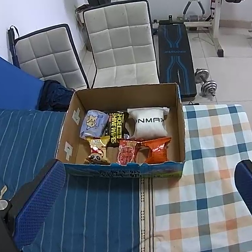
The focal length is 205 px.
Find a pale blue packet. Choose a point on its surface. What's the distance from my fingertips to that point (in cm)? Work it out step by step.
Where the fingertips would meet: at (152, 156), depth ≈ 12.9 cm
Pale blue packet: at (93, 125), depth ≈ 60.4 cm
Forward = object depth - fingertip depth = 60.4 - 12.9 = 47.5 cm
Right of the fingertips ≈ -17.8 cm
Down from the fingertips ≈ 3.9 cm
Distance = √(forward² + right² + down²) = √(47.5² + (-17.8)² + 3.9²) = 50.9 cm
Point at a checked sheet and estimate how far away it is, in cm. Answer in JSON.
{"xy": [214, 158], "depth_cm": 54.3}
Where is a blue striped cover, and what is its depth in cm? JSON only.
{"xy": [17, 136], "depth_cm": 63.5}
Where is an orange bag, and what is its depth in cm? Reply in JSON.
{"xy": [155, 149], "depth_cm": 53.3}
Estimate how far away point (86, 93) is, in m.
0.631
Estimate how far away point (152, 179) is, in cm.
52.5
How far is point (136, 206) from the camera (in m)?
0.480
